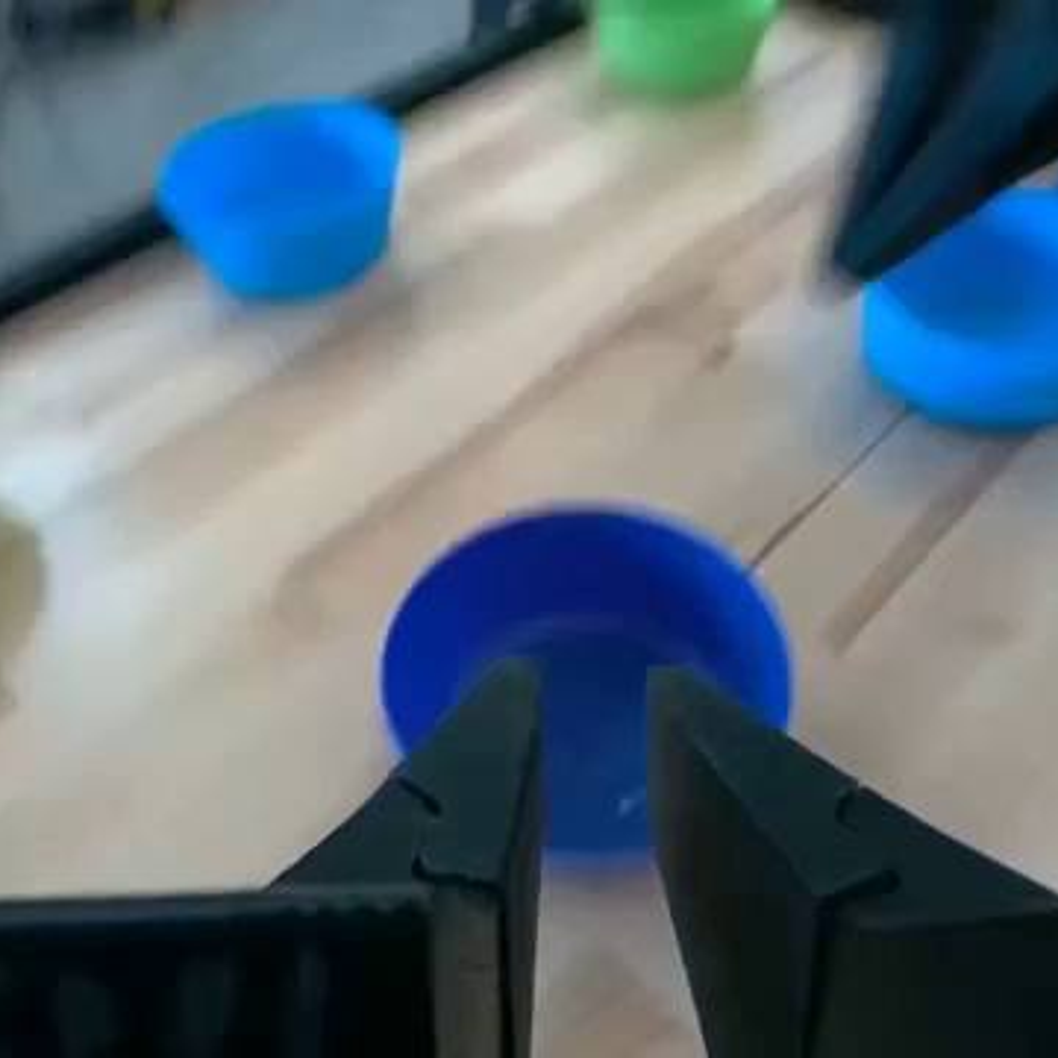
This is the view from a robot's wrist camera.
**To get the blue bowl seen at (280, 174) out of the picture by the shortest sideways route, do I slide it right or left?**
left

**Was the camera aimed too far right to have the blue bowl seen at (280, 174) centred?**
yes

